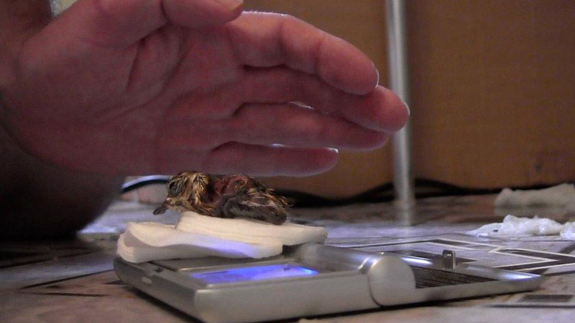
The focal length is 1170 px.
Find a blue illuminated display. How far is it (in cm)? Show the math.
Location: (254, 273)
Endpoints: (191, 276), (316, 271)
Size in pixels = sqrt((316 - 191)^2 + (276 - 271)^2) = 125 px
Real size: about 4.5 cm
Depth = focal length * real size / size in pixels = 1170 * 4.5 / 125 = 42.1 cm
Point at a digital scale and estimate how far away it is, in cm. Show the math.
Location: (311, 282)
Endpoints: (125, 282), (541, 279)
Size in pixels = sqrt((541 - 125)^2 + (282 - 279)^2) = 416 px
Real size: about 14.2 cm
Depth = focal length * real size / size in pixels = 1170 * 14.2 / 416 = 39.9 cm
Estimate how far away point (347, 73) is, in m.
0.442
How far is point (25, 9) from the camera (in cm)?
49.7
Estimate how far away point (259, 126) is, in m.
0.498
